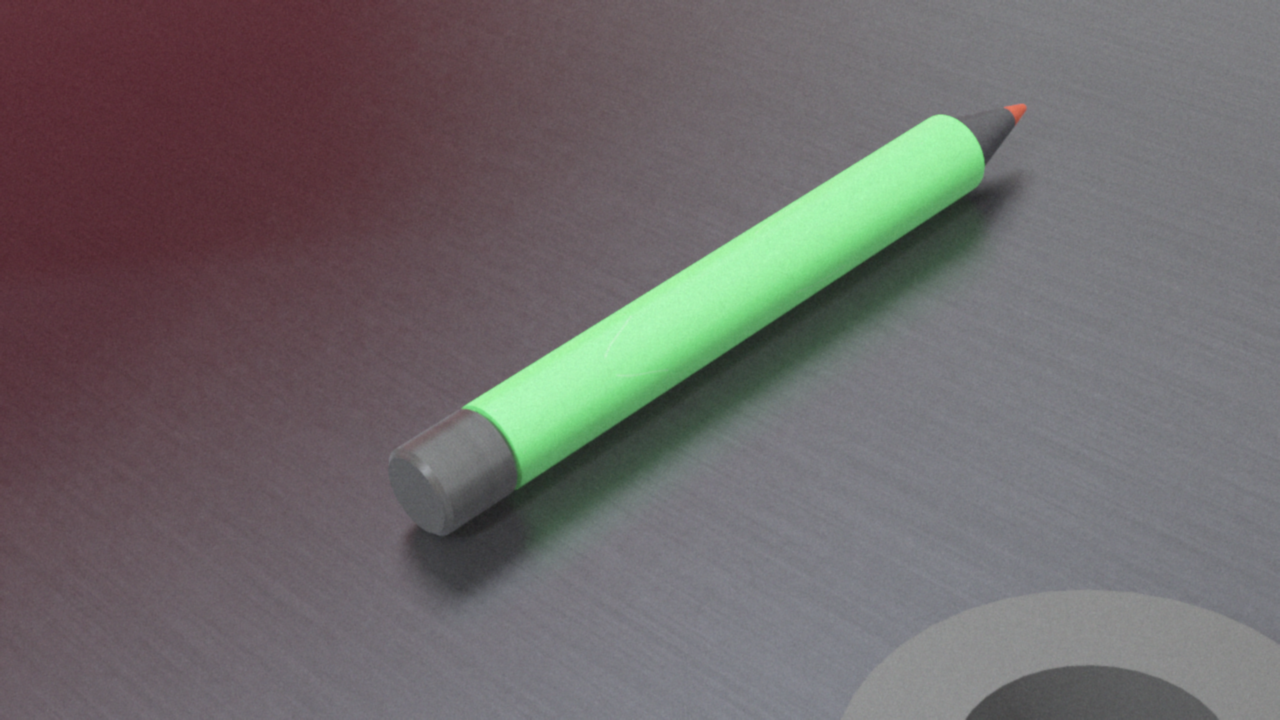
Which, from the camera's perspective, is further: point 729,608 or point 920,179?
point 920,179

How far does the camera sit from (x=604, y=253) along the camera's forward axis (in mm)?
389

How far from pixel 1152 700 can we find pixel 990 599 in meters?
0.04

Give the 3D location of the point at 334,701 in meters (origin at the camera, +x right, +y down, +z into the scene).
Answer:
(-0.042, 0.047, 0.298)

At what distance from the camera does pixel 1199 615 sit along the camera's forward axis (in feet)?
0.86

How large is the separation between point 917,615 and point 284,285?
0.15m

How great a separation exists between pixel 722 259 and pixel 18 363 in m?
0.13

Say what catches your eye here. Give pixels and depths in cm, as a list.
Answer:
- marker [688,321]: 34.4 cm

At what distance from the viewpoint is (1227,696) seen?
0.823ft

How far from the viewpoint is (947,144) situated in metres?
0.38

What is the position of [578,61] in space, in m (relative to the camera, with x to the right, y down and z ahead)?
(-0.013, -0.063, 0.455)

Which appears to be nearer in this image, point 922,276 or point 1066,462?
point 1066,462

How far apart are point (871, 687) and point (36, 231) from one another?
8.97 inches

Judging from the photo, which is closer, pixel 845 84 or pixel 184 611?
pixel 184 611

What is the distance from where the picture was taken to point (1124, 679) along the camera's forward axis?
25.8 centimetres

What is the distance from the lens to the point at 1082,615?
0.871ft

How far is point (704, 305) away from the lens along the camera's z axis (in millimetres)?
346

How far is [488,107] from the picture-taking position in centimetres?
44.2
